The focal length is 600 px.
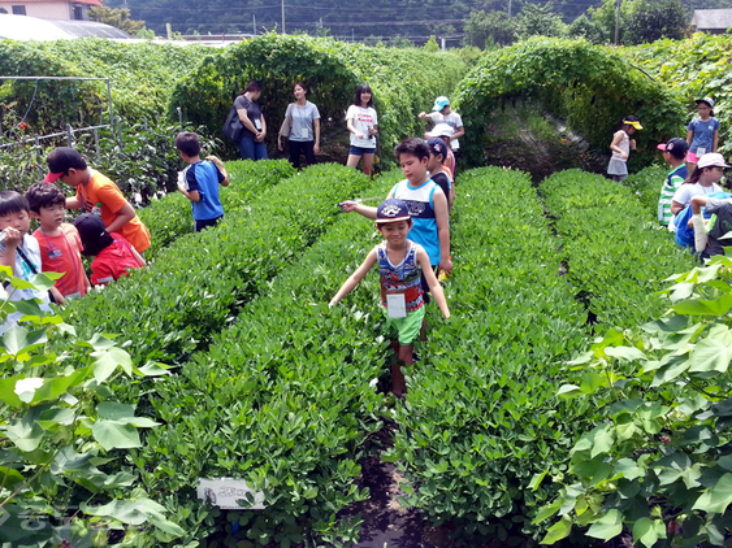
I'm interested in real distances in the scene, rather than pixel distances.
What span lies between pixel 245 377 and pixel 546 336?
2148 millimetres

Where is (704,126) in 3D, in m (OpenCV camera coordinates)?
(5.92, -2.58, 10.28)

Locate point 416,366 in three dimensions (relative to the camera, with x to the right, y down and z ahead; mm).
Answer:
(420, 767, 4905)

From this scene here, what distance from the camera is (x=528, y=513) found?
11.0 ft

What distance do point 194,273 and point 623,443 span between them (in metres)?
4.27

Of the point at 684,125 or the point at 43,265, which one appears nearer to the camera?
the point at 43,265

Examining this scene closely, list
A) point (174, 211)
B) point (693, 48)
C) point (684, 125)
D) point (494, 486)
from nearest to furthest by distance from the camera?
point (494, 486) < point (174, 211) < point (684, 125) < point (693, 48)

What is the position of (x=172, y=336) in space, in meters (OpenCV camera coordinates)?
(-1.45, 0.47, 4.50)

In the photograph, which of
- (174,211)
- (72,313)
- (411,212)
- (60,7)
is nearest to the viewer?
(72,313)

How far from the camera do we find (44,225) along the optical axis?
15.8 ft

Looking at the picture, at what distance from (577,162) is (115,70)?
14509mm

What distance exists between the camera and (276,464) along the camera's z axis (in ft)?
10.7

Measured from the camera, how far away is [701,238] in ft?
18.6

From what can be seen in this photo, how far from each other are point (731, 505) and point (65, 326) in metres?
2.42

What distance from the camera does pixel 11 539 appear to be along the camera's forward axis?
1.60 m

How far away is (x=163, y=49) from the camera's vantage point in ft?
79.9

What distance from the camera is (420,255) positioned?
15.2ft

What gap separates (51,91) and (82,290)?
12485mm

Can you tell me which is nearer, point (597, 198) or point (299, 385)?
point (299, 385)

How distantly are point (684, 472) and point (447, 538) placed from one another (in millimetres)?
2062

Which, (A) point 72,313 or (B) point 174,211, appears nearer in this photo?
(A) point 72,313

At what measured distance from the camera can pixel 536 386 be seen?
12.3 ft

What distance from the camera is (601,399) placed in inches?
118
